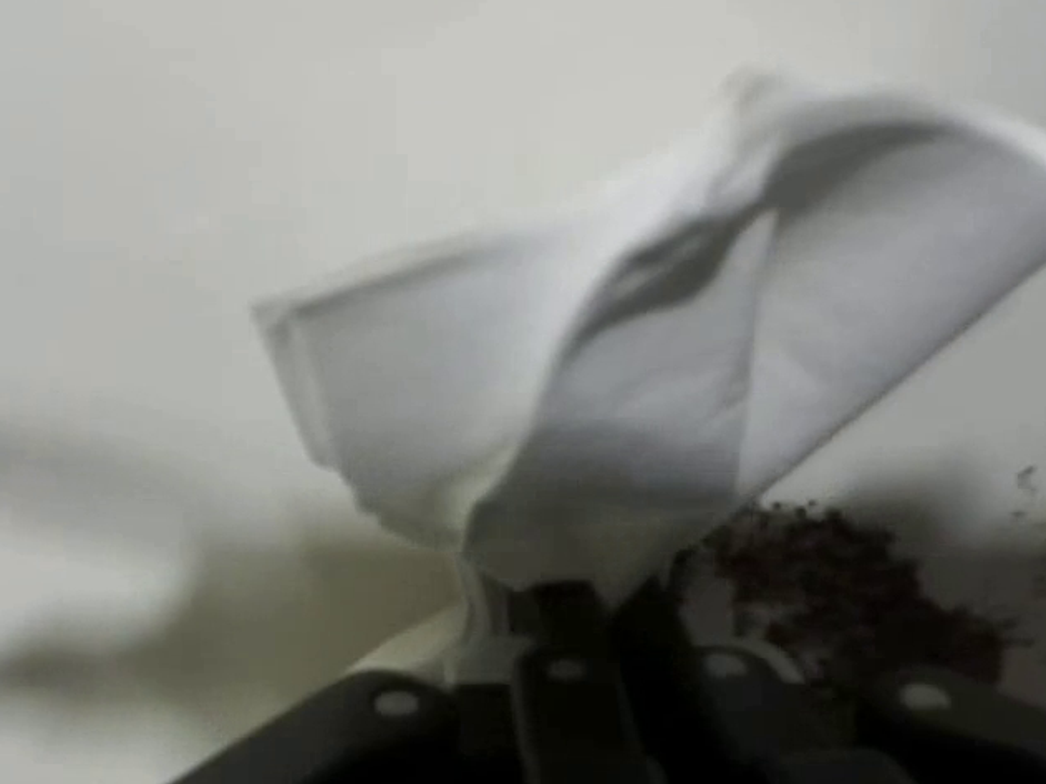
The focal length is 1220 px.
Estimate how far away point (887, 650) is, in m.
0.179
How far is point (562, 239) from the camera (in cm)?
13.7
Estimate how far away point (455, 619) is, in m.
0.168
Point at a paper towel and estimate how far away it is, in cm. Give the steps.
Pixel: (620, 358)
Endpoints: (639, 168), (783, 476)
Span in the image = √((783 − 639)² + (476 − 168)²) = 340 px
Physical span ≈ 4.1 cm
Distance from the camera = focal length × physical span ÷ span in the image = 1220 × 4.1 ÷ 340 = 14.7 cm
